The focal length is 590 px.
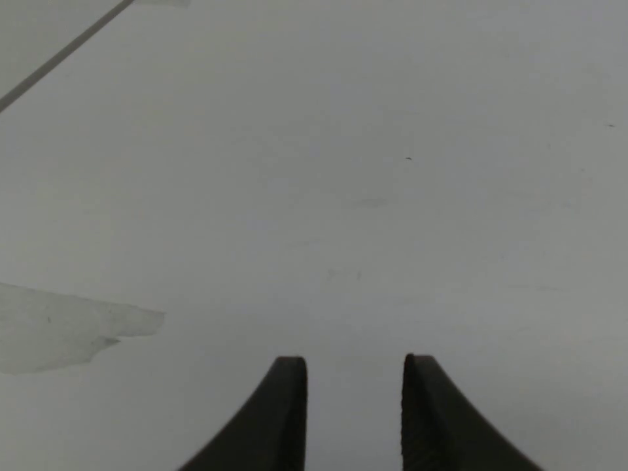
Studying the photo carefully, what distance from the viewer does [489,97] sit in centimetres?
42.9

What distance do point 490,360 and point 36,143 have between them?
306 mm

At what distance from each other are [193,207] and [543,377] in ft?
0.67

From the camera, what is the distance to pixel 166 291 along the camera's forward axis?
294 millimetres

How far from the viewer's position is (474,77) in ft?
1.48

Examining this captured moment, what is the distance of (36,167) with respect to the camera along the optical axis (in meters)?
0.37

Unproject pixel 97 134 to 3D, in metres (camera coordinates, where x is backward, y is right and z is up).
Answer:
(-0.394, -0.142, 0.066)

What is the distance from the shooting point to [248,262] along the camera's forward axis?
30.8cm

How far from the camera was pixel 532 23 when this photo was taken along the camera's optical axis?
1.705 ft

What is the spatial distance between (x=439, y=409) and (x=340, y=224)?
24.1cm

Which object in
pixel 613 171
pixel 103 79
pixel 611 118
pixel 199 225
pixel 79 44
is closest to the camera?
pixel 199 225

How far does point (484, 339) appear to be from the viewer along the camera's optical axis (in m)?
0.27

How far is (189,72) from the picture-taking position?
45.5cm

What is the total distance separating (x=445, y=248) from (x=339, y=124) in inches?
5.17

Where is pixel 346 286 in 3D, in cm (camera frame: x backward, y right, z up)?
(-29.6, 1.6, -2.6)

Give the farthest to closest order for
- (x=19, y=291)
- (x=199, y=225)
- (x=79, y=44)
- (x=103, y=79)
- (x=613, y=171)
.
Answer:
(x=79, y=44)
(x=103, y=79)
(x=613, y=171)
(x=199, y=225)
(x=19, y=291)

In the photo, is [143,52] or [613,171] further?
[143,52]

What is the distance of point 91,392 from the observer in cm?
25.3

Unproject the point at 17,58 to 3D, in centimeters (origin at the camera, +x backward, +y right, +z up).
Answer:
(-46.9, -22.9, 13.7)

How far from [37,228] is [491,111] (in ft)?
0.99

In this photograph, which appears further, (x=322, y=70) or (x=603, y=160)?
(x=322, y=70)

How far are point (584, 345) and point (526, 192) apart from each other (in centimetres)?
11.1

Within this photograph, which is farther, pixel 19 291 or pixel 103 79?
pixel 103 79
